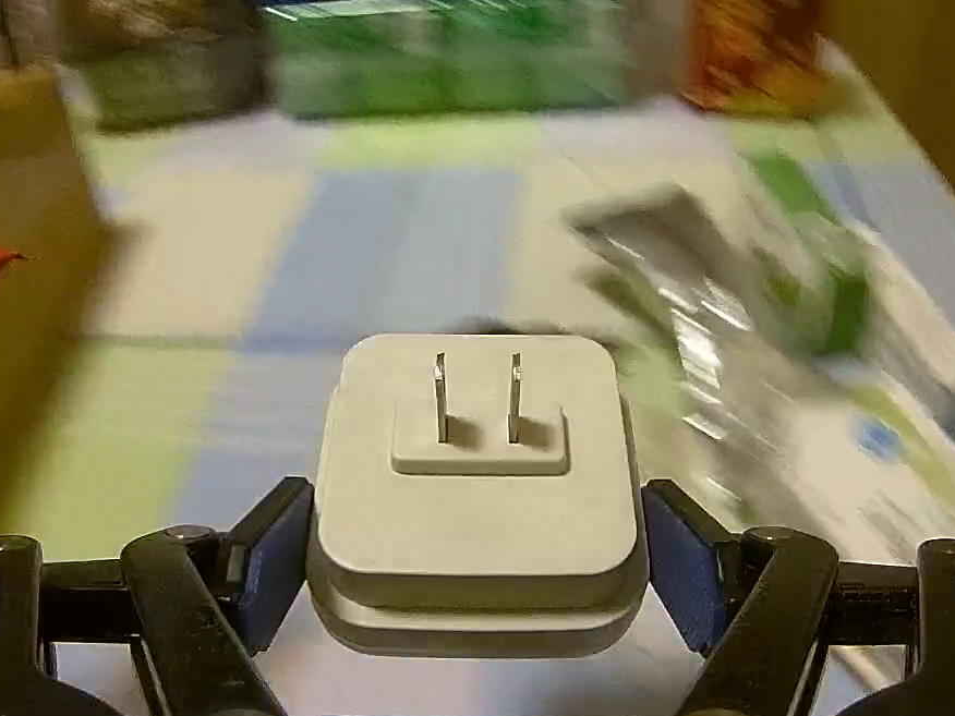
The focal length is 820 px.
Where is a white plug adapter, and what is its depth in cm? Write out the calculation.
Position in the image: (475, 474)
Edge pixels: (315, 495), (637, 495)
Span in the image = 637 − 315 = 322 px
Physical span ≈ 5.2 cm
Depth = focal length × physical span ÷ span in the image = 820 × 5.2 ÷ 322 = 13.2 cm
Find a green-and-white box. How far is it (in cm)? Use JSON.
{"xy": [819, 256], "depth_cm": 36.4}
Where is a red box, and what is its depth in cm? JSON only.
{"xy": [759, 11], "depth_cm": 52.3}
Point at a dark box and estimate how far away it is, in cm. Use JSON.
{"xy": [154, 27], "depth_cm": 57.8}
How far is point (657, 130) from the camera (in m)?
0.58
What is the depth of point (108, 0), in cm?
56.2
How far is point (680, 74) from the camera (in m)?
0.65
